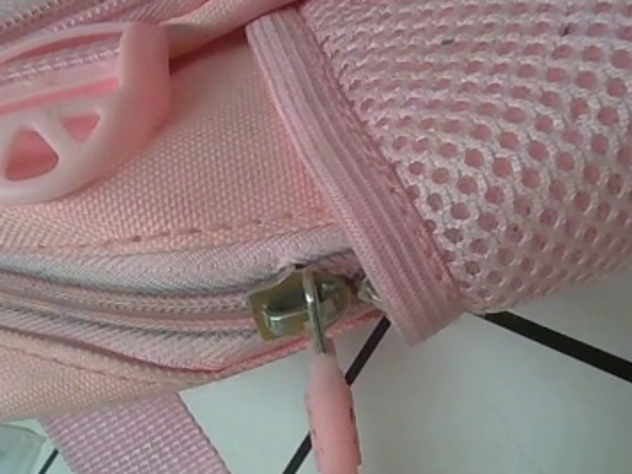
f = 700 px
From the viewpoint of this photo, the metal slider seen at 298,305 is 9.7 cm away.
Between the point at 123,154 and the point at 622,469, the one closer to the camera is the point at 123,154.
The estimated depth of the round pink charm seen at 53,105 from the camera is 10.5 cm.
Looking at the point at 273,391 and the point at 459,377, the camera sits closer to the point at 459,377.
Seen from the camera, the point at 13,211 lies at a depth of 10.3 cm.
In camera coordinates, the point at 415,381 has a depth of 16.8 cm.
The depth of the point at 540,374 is 14.9 cm.
